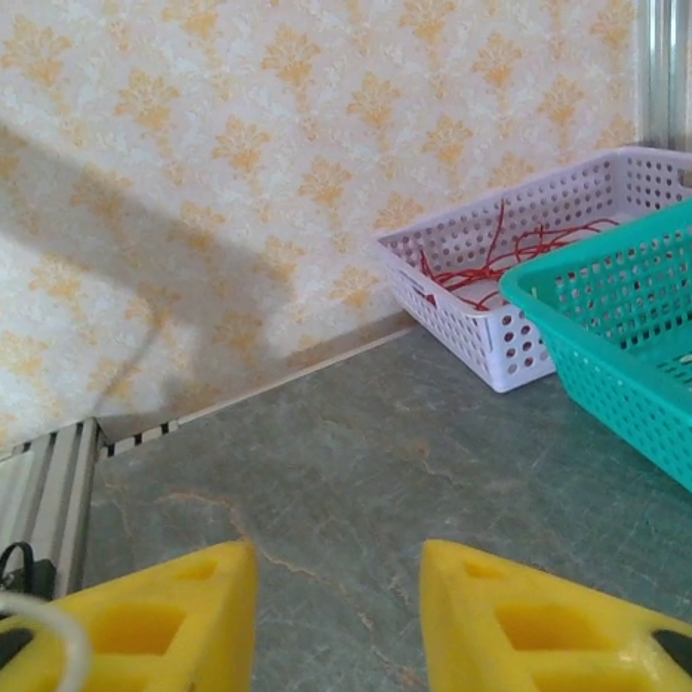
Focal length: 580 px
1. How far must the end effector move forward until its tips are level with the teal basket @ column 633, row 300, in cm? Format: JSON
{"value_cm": 35.4}
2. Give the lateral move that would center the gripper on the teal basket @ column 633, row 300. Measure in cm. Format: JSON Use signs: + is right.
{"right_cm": 23.1}
